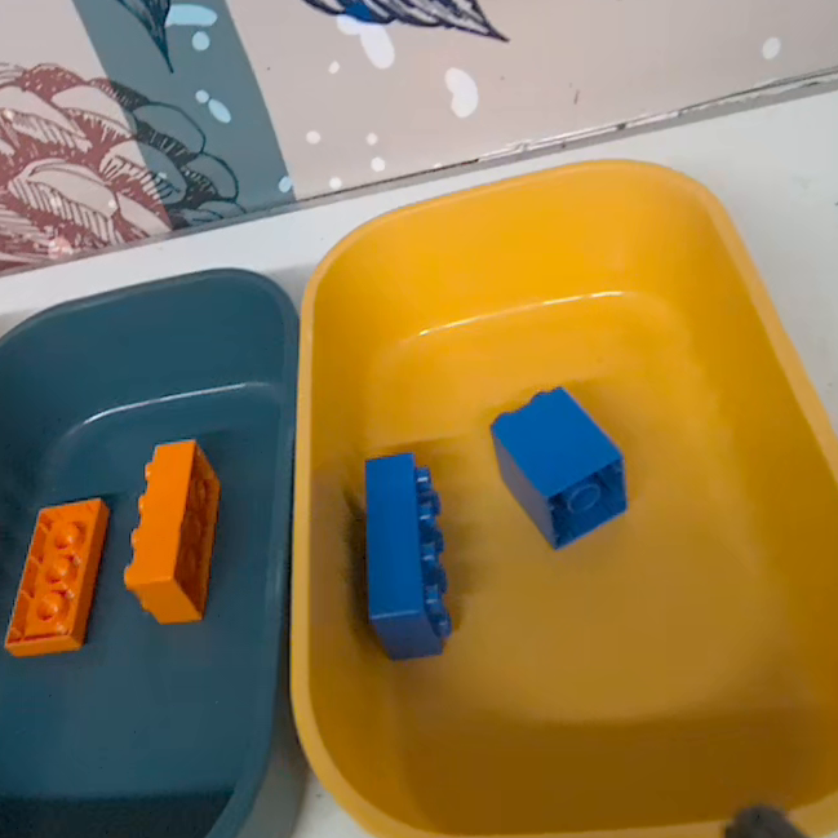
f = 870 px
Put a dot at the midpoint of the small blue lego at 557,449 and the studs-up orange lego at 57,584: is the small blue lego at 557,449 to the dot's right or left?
right

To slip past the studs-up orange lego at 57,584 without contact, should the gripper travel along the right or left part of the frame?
right

